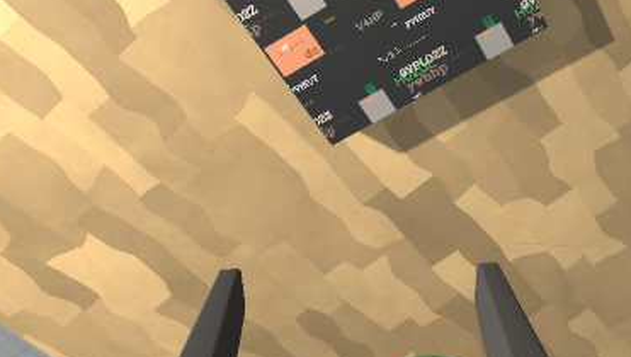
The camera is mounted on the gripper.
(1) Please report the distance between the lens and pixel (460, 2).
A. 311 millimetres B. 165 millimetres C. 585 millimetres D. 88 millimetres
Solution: A
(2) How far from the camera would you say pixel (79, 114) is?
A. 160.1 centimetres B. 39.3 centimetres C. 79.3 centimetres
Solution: B
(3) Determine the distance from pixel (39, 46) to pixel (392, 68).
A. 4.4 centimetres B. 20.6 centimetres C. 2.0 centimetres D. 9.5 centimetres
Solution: B
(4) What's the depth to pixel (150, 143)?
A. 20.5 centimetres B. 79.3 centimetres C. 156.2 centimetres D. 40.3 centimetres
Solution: D
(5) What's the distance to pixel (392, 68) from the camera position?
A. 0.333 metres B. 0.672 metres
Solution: A
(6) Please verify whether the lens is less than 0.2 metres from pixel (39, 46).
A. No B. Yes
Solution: A
